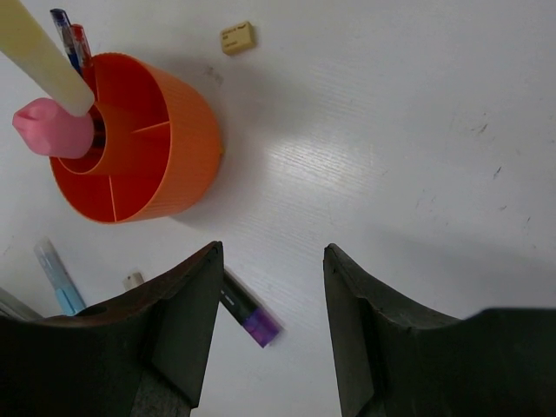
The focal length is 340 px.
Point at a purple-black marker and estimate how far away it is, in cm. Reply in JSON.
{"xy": [249, 314], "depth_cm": 34.5}
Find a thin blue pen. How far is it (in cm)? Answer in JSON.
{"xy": [58, 15], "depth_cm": 25.7}
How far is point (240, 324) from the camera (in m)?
0.366
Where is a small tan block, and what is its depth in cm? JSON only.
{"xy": [236, 38], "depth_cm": 33.6}
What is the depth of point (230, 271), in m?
0.367
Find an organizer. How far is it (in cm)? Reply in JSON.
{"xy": [155, 167], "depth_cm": 31.6}
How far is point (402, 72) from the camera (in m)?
0.293
